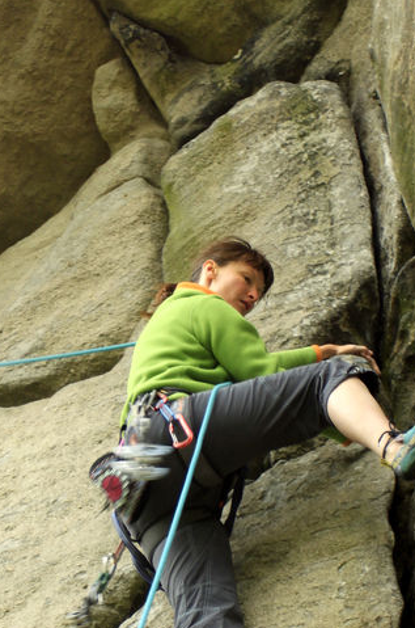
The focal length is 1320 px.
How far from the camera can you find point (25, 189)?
23.9 feet

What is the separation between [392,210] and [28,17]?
9.28 feet

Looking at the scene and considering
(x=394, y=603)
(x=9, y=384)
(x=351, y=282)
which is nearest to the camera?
(x=394, y=603)

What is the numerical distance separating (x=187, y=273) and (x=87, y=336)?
53cm

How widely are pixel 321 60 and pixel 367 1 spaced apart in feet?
1.14

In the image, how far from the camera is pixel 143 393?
406 cm

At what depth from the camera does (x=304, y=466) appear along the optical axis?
14.4 ft

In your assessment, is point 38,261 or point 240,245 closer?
point 240,245

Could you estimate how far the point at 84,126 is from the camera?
23.7 ft

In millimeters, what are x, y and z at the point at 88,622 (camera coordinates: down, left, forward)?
(985, 381, 4164)

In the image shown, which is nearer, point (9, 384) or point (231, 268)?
point (231, 268)

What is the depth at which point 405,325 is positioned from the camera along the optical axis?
4.73 meters

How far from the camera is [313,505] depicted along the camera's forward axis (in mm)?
4137

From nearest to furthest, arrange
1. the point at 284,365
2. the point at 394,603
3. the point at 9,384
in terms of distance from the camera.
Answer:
the point at 394,603, the point at 284,365, the point at 9,384

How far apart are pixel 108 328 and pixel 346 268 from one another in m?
1.26

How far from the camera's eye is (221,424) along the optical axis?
12.8 feet

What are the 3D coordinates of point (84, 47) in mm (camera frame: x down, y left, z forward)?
(-1409, 657, 7152)

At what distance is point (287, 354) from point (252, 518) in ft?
1.80

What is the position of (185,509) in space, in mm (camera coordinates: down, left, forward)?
(579, 65, 3896)

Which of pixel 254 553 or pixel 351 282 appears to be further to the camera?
pixel 351 282

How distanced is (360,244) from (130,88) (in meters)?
2.37

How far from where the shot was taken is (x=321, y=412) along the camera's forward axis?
391 cm

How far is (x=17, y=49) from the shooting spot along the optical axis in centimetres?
715
